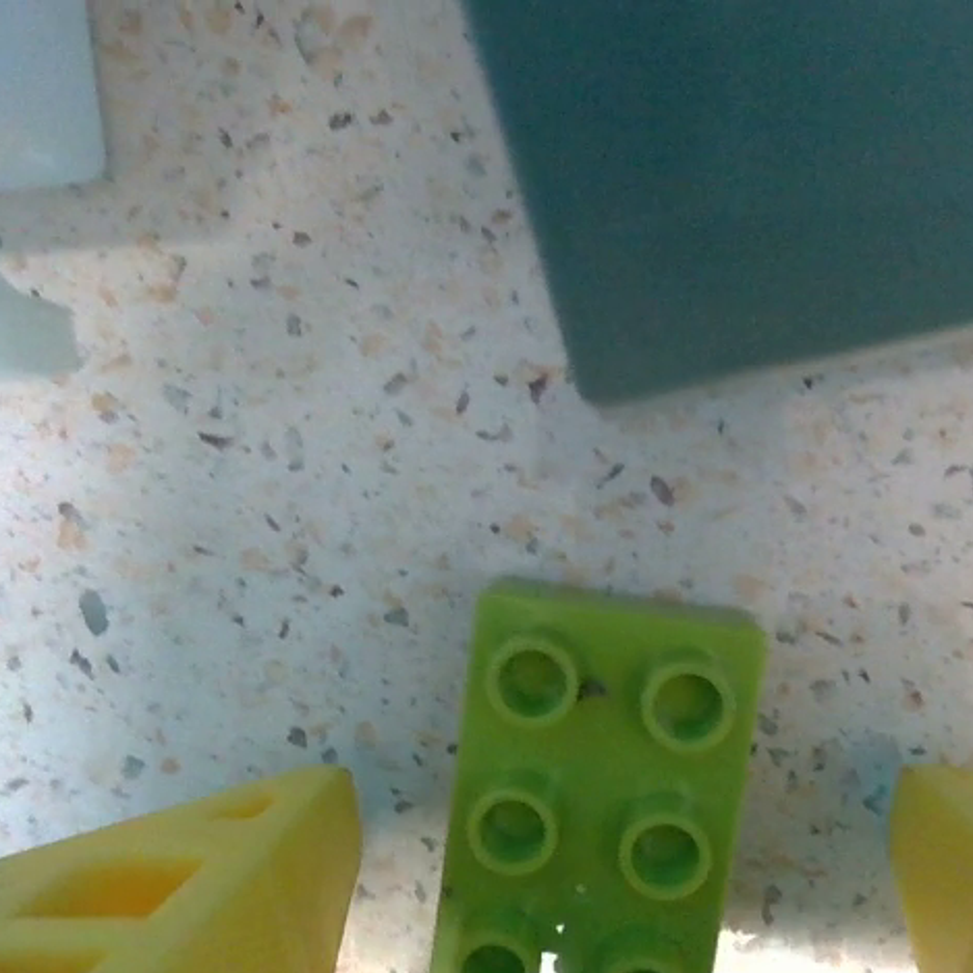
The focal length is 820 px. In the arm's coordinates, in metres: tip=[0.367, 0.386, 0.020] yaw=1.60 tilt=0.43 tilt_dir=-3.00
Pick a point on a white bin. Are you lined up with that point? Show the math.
White bin: pixel (7, 125)
Going straight down, the gripper lands at: (623, 807)
Error right in the image ≈ -0.070 m
Error up in the image ≈ 0.080 m
Image right, in the arm's axes = (cos(yaw), sin(yaw)) = (cos(1.60), sin(1.60)) = (-0.029, 1.000)
Image up, in the arm's axes = (-sin(yaw), cos(yaw)) = (-1.000, -0.029)
Move = error right · image right + error up · image up = -0.070 · (-0.029, 1.000) + 0.080 · (-1.000, -0.029) = (-0.078, -0.072) m
Target = tip + move = (0.367, 0.386) + (-0.078, -0.072) = (0.289, 0.314) m
Distance to move = √((-0.078)² + (-0.072)²) = 0.106 m
Lined up (within 0.02 m)? 0.106 ≥ 0.02, so no
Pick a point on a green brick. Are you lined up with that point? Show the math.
Green brick: pixel (598, 799)
Going straight down, the gripper lands at: (623, 807)
Error right in the image ≈ -0.002 m
Error up in the image ≈ 0.004 m
Image right, in the arm's axes = (cos(yaw), sin(yaw)) = (cos(1.60), sin(1.60)) = (-0.029, 1.000)
Image up, in the arm's axes = (-sin(yaw), cos(yaw)) = (-1.000, -0.029)
Move = error right · image right + error up · image up = -0.002 · (-0.029, 1.000) + 0.004 · (-1.000, -0.029) = (-0.004, -0.002) m
Target = tip + move = (0.367, 0.386) + (-0.004, -0.002) = (0.363, 0.384) m
Distance to move = √((-0.004)² + (-0.002)²) = 0.004 m
Lined up (within 0.02 m)? 0.004 < 0.02, so yes
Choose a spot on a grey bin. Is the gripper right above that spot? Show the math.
Grey bin: pixel (876, 169)
Going straight down, the gripper lands at: (623, 807)
Error right in the image ≈ 0.016 m
Error up in the image ≈ 0.053 m
Image right, in the arm's axes = (cos(yaw), sin(yaw)) = (cos(1.60), sin(1.60)) = (-0.029, 1.000)
Image up, in the arm's axes = (-sin(yaw), cos(yaw)) = (-1.000, -0.029)
Move = error right · image right + error up · image up = 0.016 · (-0.029, 1.000) + 0.053 · (-1.000, -0.029) = (-0.053, 0.014) m
Target = tip + move = (0.367, 0.386) + (-0.053, 0.014) = (0.314, 0.400) m
Distance to move = √((-0.053)² + 0.014²) = 0.055 m
Lined up (within 0.02 m)? 0.055 ≥ 0.02, so no
